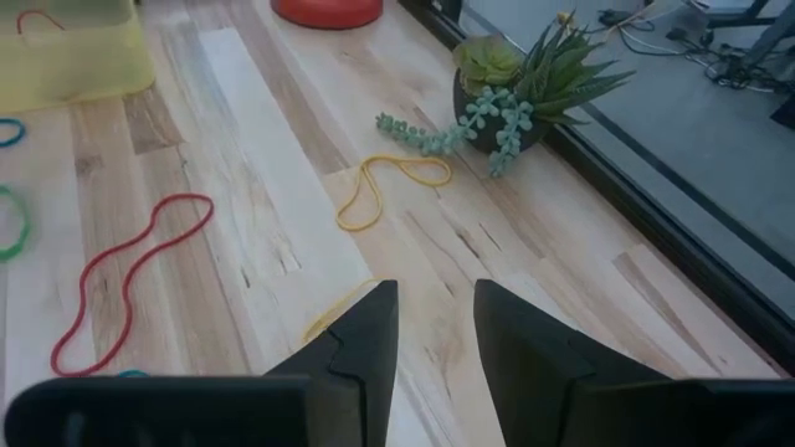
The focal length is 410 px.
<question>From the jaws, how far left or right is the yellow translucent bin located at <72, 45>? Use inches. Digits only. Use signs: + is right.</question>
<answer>-11.1</answer>
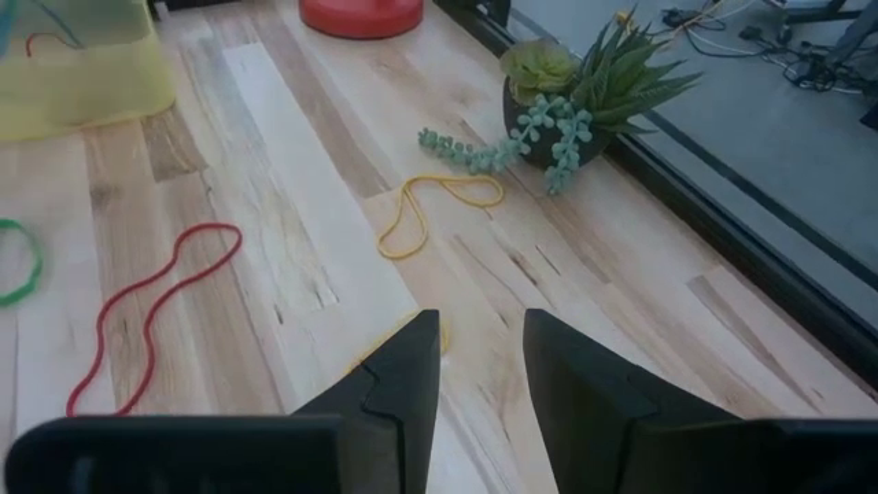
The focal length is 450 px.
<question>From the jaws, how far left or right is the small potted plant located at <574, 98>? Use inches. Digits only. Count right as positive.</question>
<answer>3.3</answer>
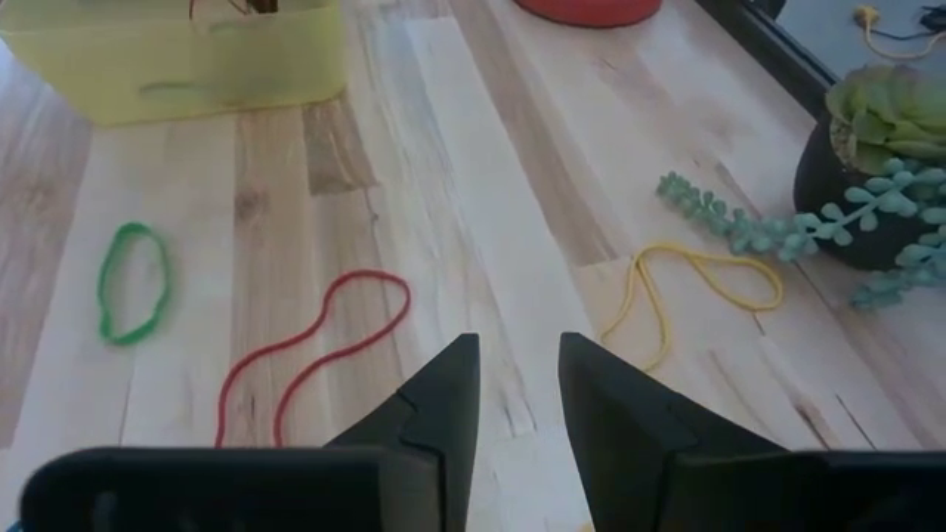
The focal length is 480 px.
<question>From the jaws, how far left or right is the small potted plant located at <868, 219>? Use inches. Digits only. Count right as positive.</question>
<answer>6.9</answer>
